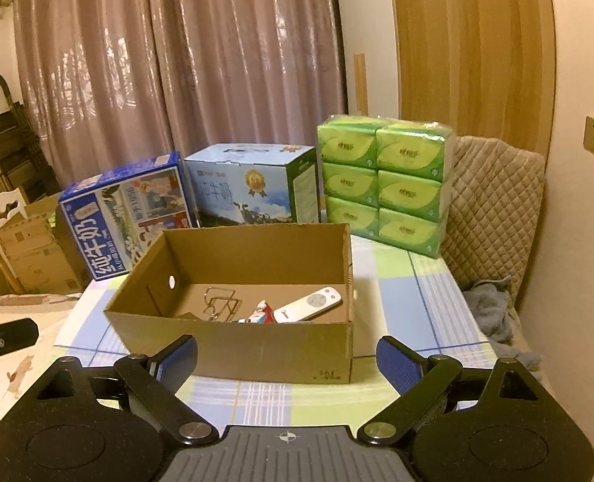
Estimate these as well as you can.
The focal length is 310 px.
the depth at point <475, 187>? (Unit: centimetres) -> Roughly 70.0 cm
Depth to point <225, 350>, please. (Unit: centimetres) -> Roughly 37.0 cm
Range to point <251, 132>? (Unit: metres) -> Roughly 1.493 m
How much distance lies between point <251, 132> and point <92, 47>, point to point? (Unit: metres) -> Roughly 1.053 m
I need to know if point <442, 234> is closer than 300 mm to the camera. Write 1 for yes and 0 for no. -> 0
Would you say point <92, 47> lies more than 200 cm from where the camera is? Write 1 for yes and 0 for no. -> 0
